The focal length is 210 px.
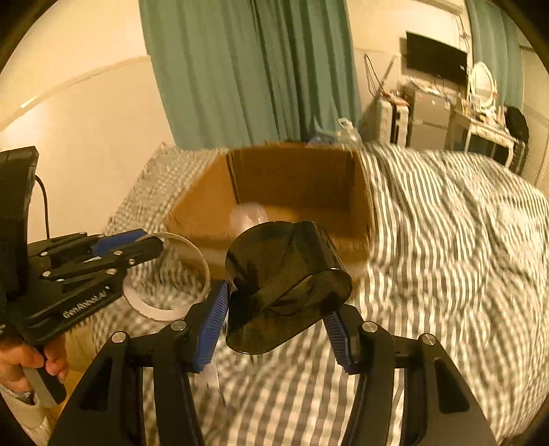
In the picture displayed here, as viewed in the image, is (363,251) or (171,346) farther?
(363,251)

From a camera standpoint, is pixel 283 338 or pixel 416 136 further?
pixel 416 136

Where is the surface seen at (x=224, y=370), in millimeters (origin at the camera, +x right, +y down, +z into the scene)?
(-65, 182, 227)

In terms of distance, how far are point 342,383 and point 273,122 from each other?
2384mm

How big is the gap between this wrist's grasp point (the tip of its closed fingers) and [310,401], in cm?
15.0

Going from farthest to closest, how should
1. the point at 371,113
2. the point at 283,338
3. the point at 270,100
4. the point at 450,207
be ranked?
1. the point at 270,100
2. the point at 371,113
3. the point at 450,207
4. the point at 283,338

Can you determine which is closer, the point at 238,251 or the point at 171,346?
the point at 171,346

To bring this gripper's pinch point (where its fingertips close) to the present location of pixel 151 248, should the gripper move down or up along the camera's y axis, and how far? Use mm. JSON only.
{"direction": "up", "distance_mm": 21}

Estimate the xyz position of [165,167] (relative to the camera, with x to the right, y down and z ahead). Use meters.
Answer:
(-0.391, -0.226, 0.667)

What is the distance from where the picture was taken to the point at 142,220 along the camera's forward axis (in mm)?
535

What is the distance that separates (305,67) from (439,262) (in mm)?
2235

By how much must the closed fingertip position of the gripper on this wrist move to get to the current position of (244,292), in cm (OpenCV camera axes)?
(-1.6, -0.4, -2.4)

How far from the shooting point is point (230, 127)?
139.6 cm

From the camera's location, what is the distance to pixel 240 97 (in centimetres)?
144.0

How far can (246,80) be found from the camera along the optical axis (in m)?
1.45

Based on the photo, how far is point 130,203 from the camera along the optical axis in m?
0.58

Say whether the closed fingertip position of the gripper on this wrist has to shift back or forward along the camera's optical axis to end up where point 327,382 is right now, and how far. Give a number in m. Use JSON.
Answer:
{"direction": "forward", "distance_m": 0.057}

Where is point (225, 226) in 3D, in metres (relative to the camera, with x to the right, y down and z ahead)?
(-0.108, -0.008, 0.464)

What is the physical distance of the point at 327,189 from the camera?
42.0 centimetres

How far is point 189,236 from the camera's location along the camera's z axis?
25.3 centimetres

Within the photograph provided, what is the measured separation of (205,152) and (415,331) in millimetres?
830

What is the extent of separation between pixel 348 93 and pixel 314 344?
227.4 cm

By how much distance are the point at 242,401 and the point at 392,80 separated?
98.05 inches

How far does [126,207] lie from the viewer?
1.867 ft

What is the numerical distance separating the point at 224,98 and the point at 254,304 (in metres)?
1.54

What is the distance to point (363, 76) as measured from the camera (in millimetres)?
1584

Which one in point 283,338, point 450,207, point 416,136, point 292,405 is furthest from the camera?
point 416,136
